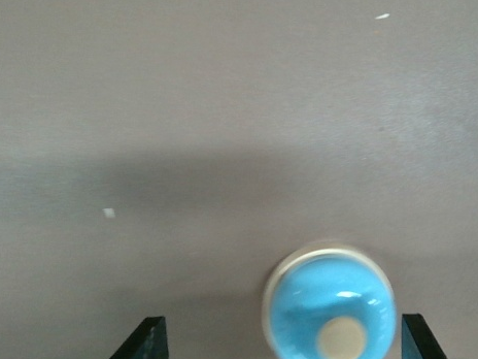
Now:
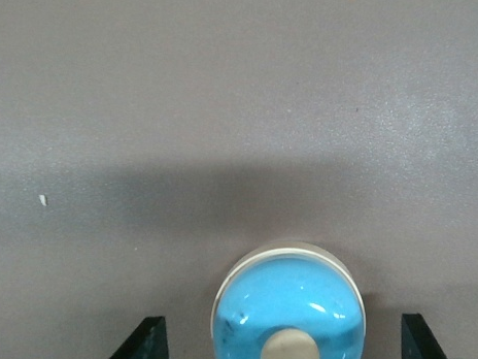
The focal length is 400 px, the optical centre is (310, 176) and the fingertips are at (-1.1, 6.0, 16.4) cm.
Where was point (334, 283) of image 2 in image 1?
[363, 275]
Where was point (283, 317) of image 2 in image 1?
[333, 308]
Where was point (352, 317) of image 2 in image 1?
[385, 303]
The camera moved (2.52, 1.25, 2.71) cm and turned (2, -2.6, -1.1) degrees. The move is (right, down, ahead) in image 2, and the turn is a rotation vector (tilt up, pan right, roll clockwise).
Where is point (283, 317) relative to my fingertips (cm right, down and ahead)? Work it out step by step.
Same point in image 1: (333, 308)
Lens distortion: small
Without the rotation = (333, 308) rotated by (-2, 2.6, 1.1) degrees = (349, 325)
Disparity in x = 349 − 283 = 66 px
Pixels from centre = 349 − 310 = 39 px
Depth = (focal length × move right − pixels from centre × move ahead) / disparity = (400 × 2.52 − 39 × 2.71) / 66 = (1008 − 105.69) / 66 = 902.31 / 66 = 13.7 cm
Right of the camera = (x − centre x) × depth / focal length = (283 − 310) × 13.7 / 400 = -0.9 cm
Down from the camera = (y − centre y) × depth / focal length = (317 − 176) × 13.7 / 400 = 4.8 cm
From the fingertips = (right, down, depth) − fingertips = (-0.9, 4.8, 13.7) − (-1.1, 6.0, 16.4) = (0.2, -1.2, -2.7) cm
Between the fingers? maybe
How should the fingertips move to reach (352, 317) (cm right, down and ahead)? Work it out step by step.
Same point in image 1: (385, 303)
Lens distortion: small
Without the rotation = (385, 303) rotated by (-2, 2.6, 1.1) degrees = (402, 321)
Disparity in x = 402 − 352 = 50 px
Pixels from centre = 402 − 310 = 92 px
Depth = (focal length × move right − pixels from centre × move ahead) / disparity = (400 × 2.52 − 92 × 2.71) / 50 = (1008 − 249.32) / 50 = 758.68 / 50 = 15.2 cm
Right of the camera = (x − centre x) × depth / focal length = (352 − 310) × 15.2 / 400 = 1.6 cm
Down from the camera = (y − centre y) × depth / focal length = (317 − 176) × 15.2 / 400 = 5.4 cm
From the fingertips = (right, down, depth) − fingertips = (1.6, 5.4, 15.2) − (-1.1, 6.0, 16.4) = (2.7, -0.6, -1.2) cm
Between the fingers? maybe
